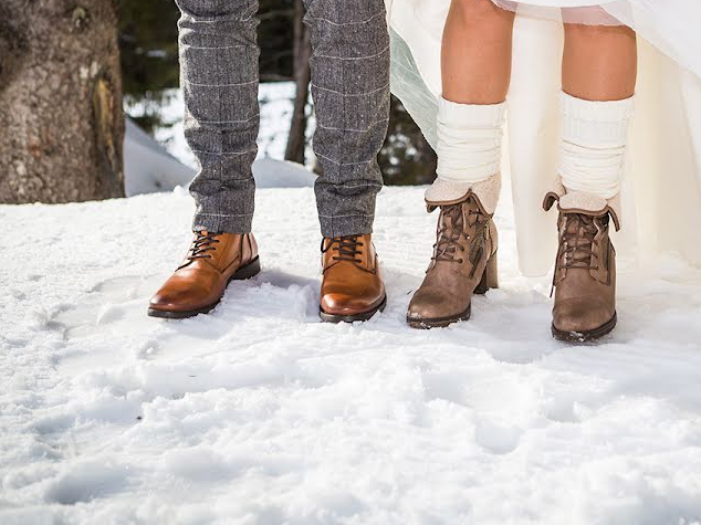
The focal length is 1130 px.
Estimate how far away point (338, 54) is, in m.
1.833
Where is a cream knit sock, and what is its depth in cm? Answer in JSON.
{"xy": [593, 145], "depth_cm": 180.4}
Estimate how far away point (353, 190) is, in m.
1.891
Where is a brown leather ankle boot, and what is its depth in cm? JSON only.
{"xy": [584, 273], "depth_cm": 179.4}
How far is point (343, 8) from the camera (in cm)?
180.5
